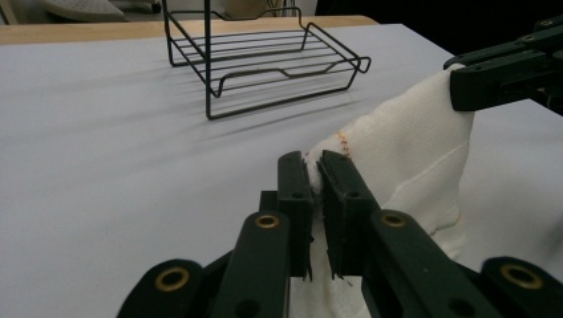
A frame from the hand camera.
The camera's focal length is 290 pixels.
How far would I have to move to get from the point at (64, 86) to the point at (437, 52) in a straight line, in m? The actual distance between the point at (64, 86) and the point at (437, 52) is close to 0.605 m.
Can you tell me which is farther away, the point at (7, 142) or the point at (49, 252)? Of the point at (7, 142) and the point at (49, 252), the one sitting further away is the point at (7, 142).
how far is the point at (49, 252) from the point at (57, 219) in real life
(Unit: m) Taking depth into account, the point at (57, 219) and the point at (49, 252) are 0.023 m apart.
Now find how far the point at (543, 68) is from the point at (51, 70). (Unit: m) The distance from the point at (51, 70) to the point at (543, 68) is 0.394 m.
